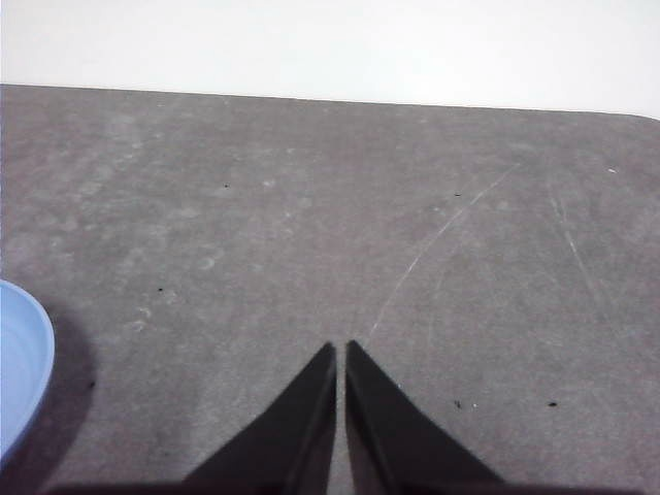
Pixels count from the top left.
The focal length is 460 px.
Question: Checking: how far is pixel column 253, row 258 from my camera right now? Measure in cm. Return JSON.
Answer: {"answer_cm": 34.8}

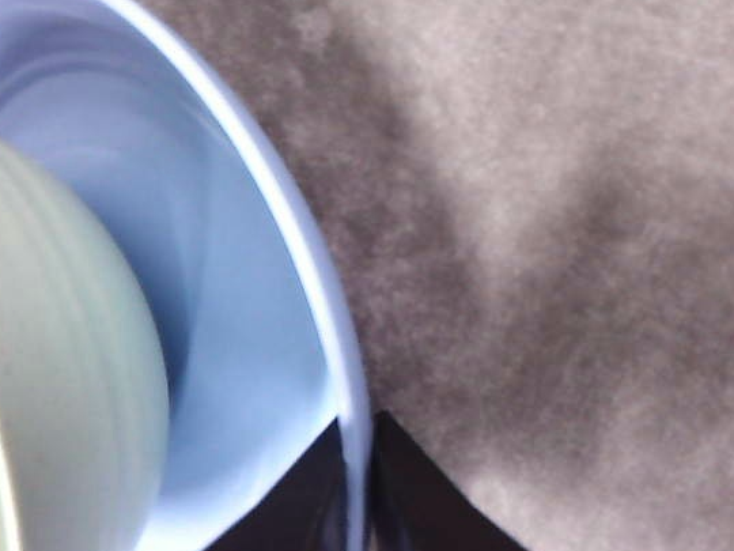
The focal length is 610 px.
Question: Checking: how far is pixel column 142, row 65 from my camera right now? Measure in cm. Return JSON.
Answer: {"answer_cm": 13.2}

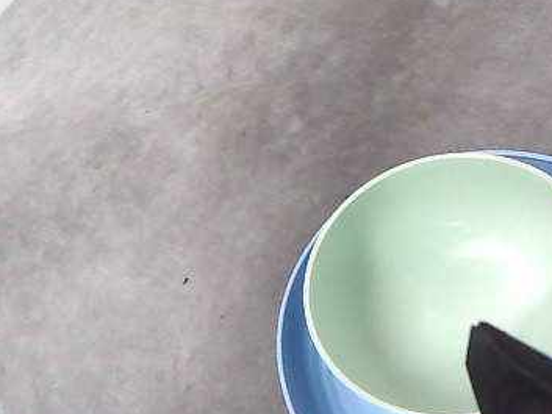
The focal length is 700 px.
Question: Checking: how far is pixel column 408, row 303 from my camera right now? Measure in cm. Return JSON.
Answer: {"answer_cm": 38.0}

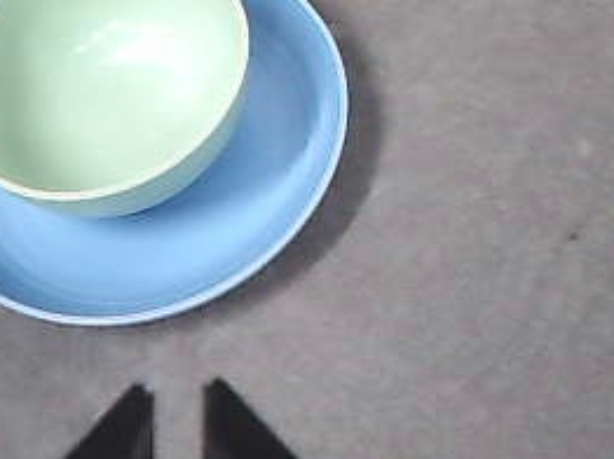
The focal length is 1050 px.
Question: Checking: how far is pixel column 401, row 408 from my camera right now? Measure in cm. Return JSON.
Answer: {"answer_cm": 41.2}

